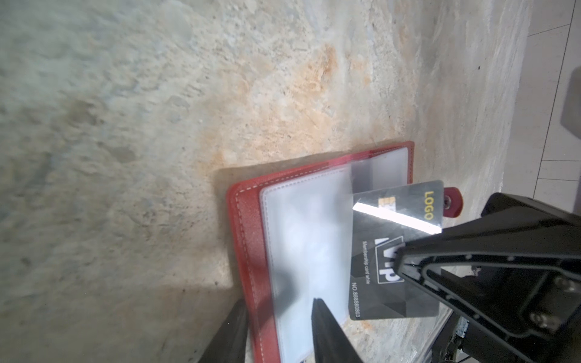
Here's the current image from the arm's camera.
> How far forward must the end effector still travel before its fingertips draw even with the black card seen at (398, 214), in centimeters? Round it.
4 centimeters
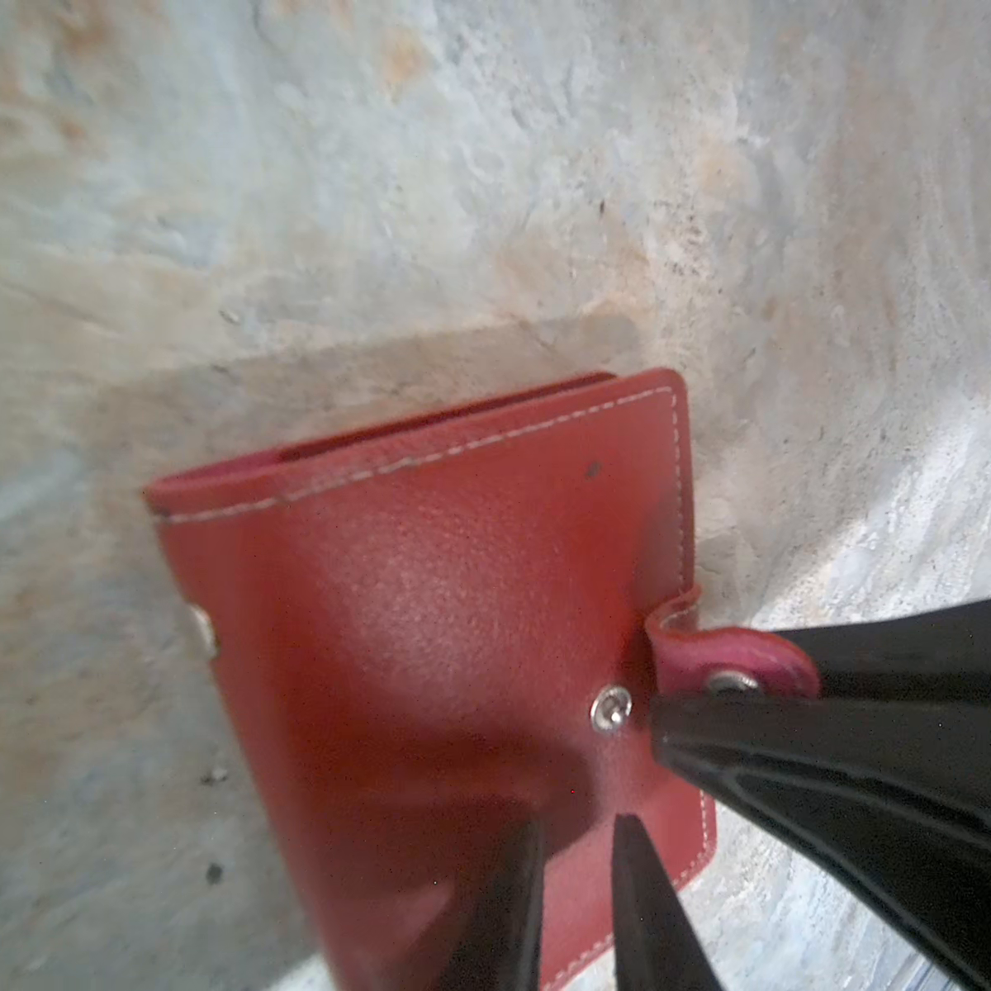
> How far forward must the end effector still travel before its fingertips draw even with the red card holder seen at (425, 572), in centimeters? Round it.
1 centimeter
